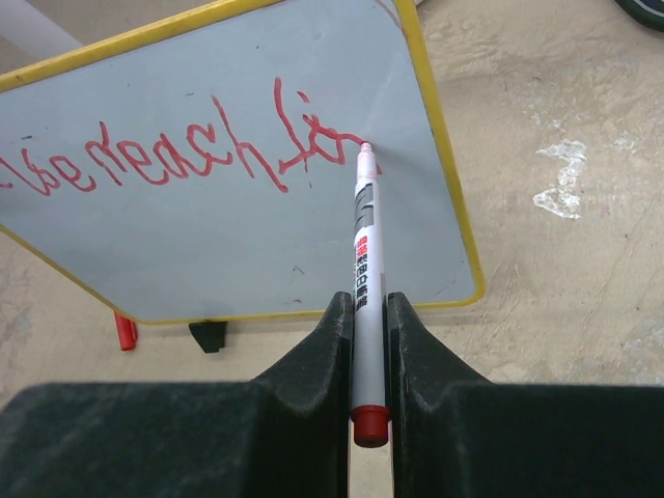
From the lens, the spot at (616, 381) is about 25.8cm away.
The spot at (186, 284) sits 33.1cm from the camera.
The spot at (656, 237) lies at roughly 26.8cm from the camera.
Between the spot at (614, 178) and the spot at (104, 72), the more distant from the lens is the spot at (614, 178).
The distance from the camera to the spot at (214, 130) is 21.3cm.
